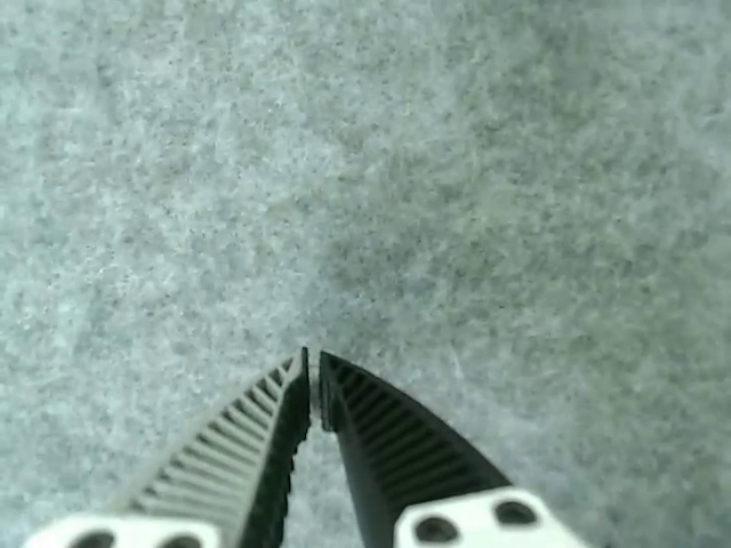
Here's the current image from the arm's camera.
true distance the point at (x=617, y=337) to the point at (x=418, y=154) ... 7.2 centimeters
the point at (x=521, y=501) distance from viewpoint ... 7.6 centimeters
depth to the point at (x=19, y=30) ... 13.5 centimeters
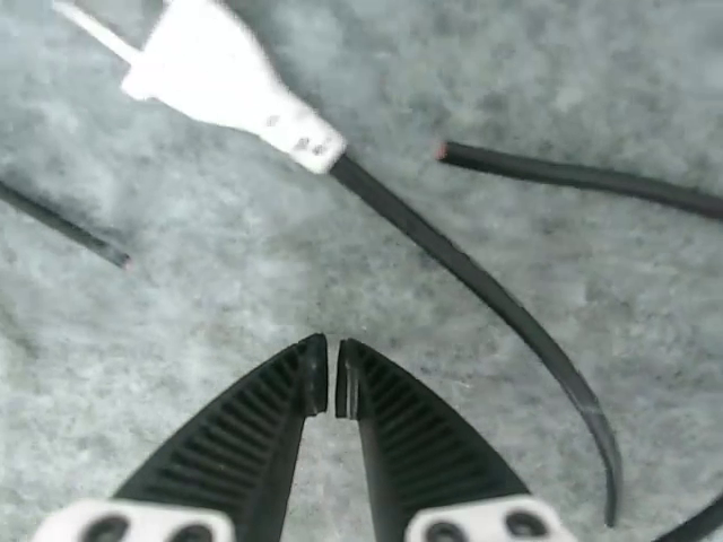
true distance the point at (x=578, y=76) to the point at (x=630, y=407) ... 8.2 centimeters
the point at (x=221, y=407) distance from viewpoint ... 9.8 centimeters
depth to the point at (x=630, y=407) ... 12.9 centimeters
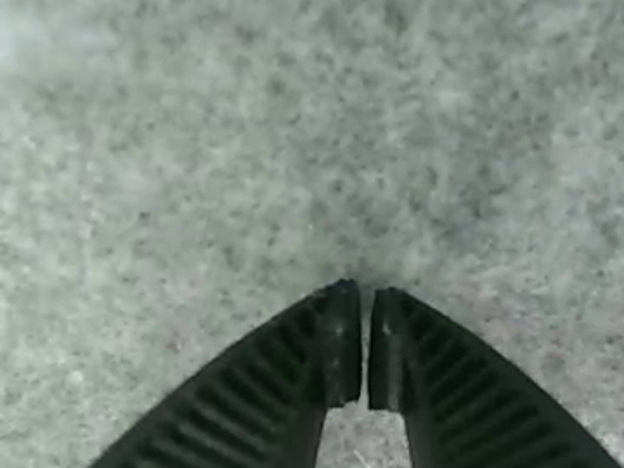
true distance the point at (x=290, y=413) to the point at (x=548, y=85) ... 5.4 centimeters
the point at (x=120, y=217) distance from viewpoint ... 12.4 centimeters
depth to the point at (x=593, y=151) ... 10.4 centimeters
